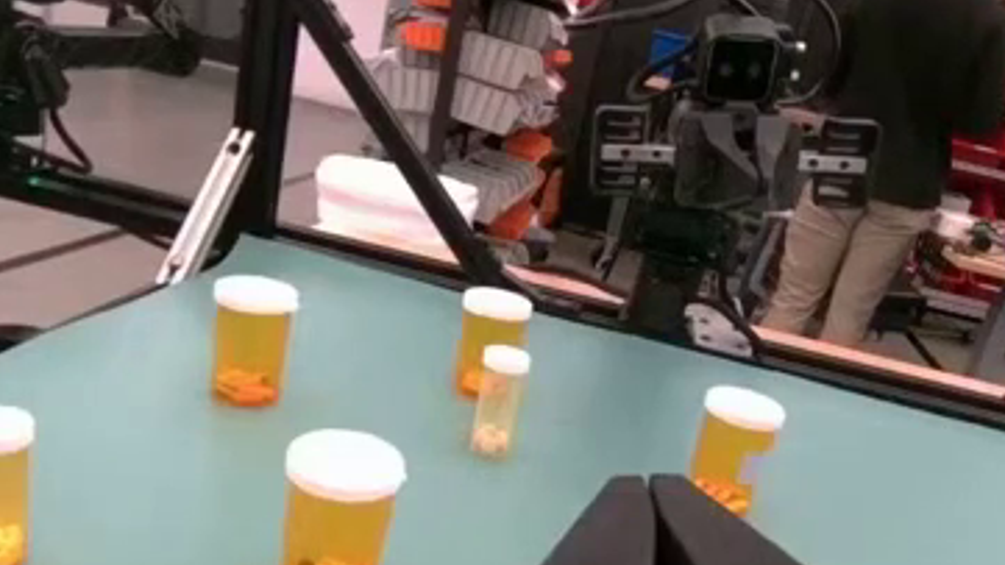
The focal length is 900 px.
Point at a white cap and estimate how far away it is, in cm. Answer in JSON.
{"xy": [343, 463], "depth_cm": 34.6}
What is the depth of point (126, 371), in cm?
51.4
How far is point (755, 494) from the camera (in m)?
0.54
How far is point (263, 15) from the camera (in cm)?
70.9
